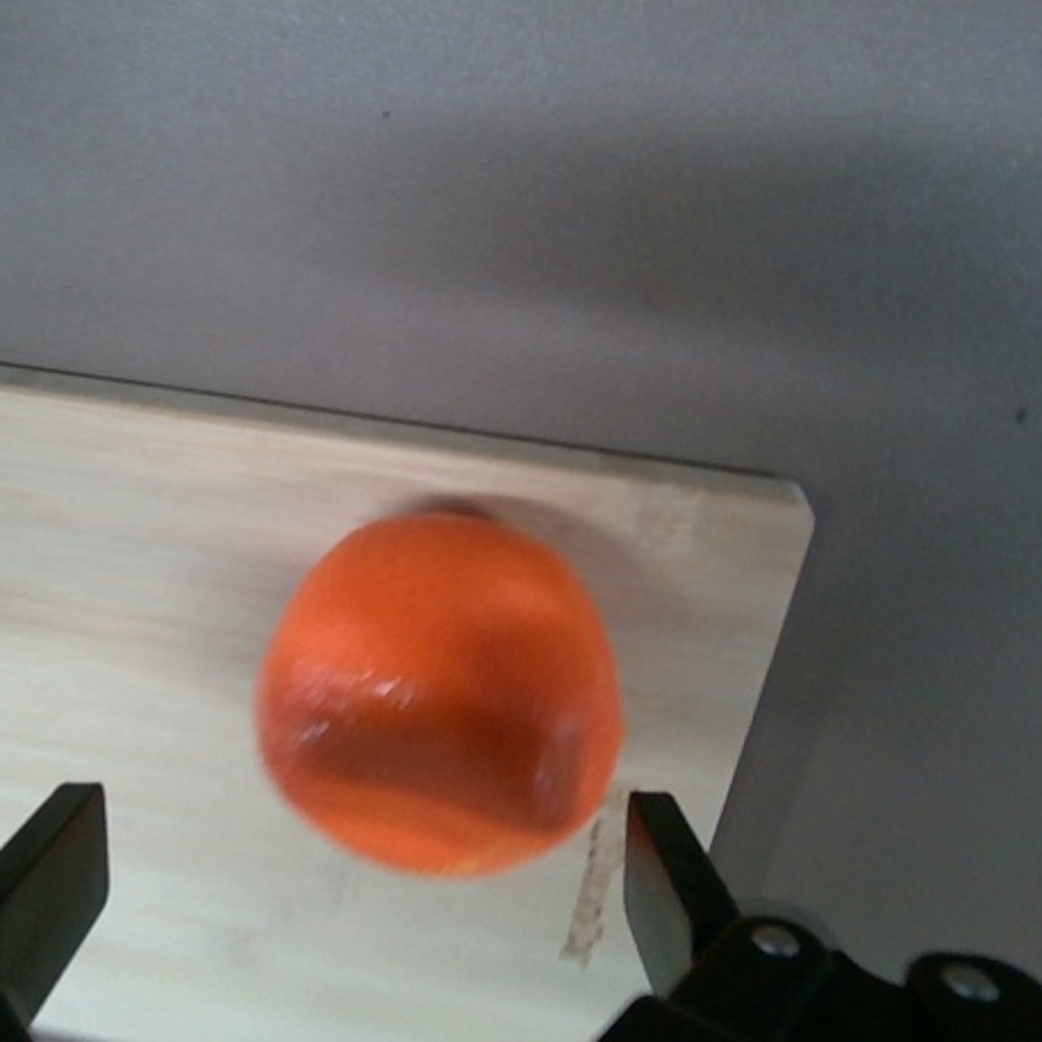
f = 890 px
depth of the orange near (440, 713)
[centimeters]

15.6 cm

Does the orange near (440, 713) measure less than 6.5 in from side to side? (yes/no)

yes

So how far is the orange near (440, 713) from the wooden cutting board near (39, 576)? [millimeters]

125 mm

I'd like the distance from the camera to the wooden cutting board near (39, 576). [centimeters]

22.6 cm

